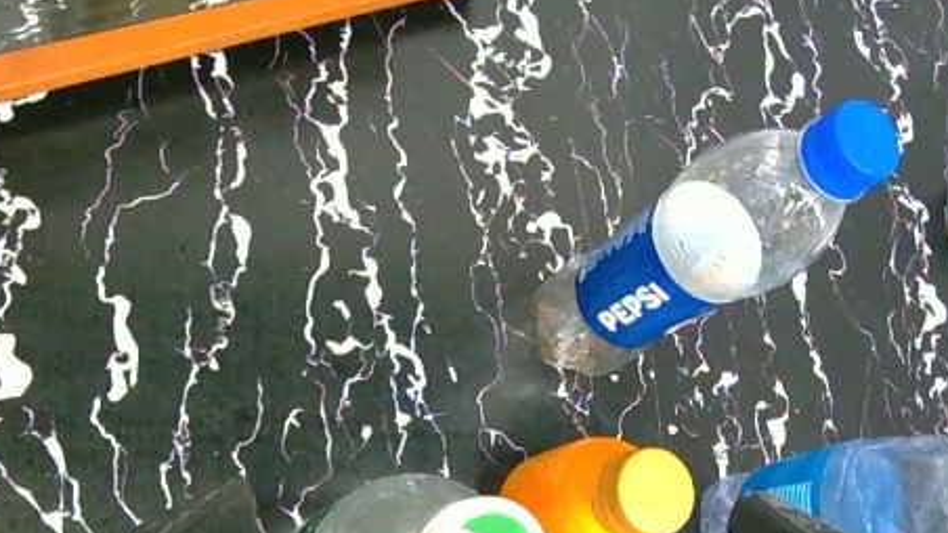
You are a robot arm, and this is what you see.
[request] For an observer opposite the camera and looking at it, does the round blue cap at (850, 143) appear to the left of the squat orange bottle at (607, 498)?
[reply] yes
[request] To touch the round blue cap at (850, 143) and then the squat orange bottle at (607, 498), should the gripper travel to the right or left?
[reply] left
